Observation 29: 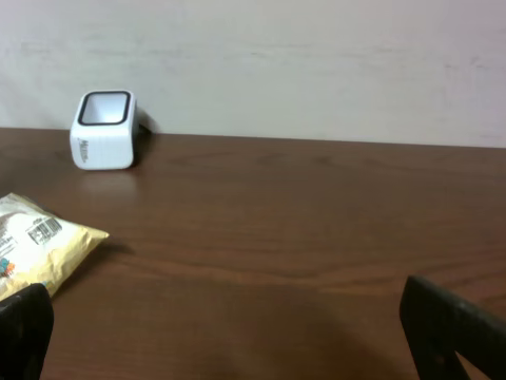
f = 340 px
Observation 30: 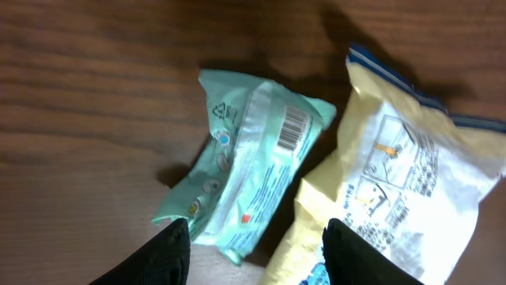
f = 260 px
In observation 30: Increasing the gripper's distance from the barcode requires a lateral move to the left.
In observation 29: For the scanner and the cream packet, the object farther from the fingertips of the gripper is the scanner.
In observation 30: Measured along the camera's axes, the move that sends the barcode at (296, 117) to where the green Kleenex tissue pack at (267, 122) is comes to 16 mm to the left, 3 mm down and 3 mm back.
